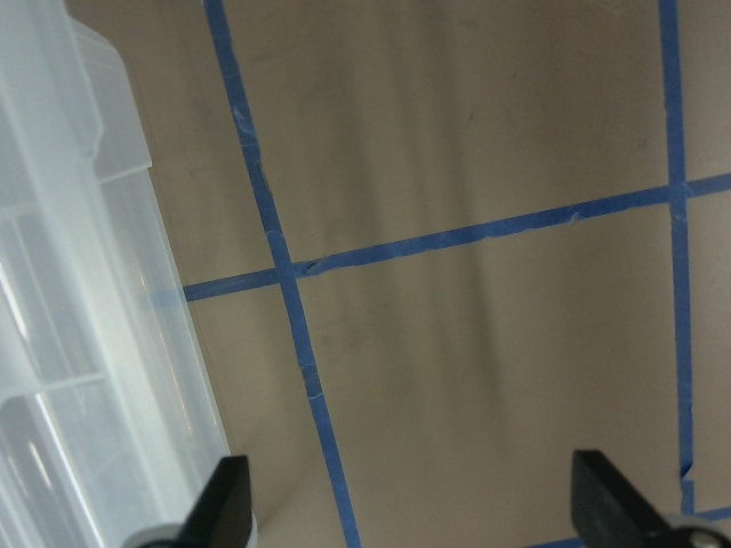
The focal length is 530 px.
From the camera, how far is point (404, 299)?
32.8cm

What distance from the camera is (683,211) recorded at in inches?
12.50

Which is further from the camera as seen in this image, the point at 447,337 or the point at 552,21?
the point at 447,337

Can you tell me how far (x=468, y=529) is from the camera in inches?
14.85

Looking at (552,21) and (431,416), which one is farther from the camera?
(431,416)

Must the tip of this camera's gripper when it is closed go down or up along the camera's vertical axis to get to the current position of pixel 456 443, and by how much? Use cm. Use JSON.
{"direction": "down", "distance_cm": 5.6}

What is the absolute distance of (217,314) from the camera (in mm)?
326

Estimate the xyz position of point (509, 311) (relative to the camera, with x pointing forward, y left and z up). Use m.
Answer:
(0.332, -0.089, -0.023)

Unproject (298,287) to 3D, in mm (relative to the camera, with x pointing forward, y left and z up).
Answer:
(323, 42, -8)

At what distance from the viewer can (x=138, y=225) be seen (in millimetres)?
309

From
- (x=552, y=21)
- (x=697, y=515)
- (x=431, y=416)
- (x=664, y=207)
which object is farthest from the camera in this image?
(x=697, y=515)

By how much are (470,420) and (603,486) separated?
0.769 ft

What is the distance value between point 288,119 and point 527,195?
14.4cm

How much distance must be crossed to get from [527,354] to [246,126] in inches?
8.70

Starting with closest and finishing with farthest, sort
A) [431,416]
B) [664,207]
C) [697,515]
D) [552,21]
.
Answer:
[552,21]
[664,207]
[431,416]
[697,515]

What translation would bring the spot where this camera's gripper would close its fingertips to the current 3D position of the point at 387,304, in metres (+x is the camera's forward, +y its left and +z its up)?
(0.168, -0.001, 0.039)

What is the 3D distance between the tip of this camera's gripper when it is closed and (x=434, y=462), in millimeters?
216

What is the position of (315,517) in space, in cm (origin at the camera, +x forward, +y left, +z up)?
(37.1, 3.6, -17.0)

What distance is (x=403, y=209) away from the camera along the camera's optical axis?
1.024 ft

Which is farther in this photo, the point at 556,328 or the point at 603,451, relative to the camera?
the point at 603,451

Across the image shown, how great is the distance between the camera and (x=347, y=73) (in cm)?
29.0

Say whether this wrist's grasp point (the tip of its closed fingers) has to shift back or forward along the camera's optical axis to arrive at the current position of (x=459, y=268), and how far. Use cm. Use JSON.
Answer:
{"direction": "forward", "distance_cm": 16.3}

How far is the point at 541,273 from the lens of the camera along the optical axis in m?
0.326

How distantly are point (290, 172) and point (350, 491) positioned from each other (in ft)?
0.718

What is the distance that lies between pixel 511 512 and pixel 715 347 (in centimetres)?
17.6

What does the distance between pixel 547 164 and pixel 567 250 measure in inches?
2.12

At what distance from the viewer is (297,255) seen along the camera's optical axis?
318mm
